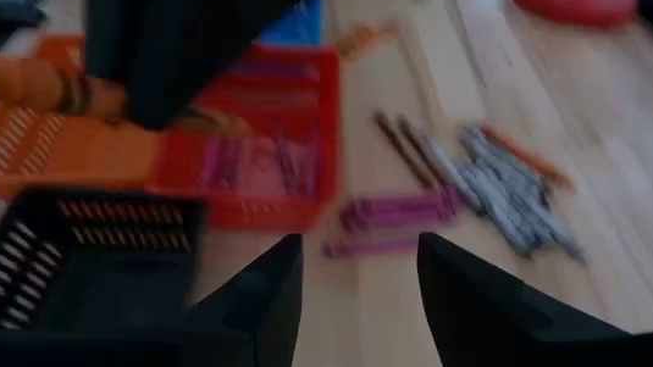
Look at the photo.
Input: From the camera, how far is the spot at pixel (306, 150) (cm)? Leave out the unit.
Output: 32
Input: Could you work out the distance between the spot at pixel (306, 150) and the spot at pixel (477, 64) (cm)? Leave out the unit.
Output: 22
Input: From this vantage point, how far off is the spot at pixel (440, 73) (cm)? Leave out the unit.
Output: 40
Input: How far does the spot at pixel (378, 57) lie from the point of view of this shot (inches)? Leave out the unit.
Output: 16
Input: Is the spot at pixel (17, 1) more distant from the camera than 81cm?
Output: nope
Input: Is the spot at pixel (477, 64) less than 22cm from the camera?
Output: nope
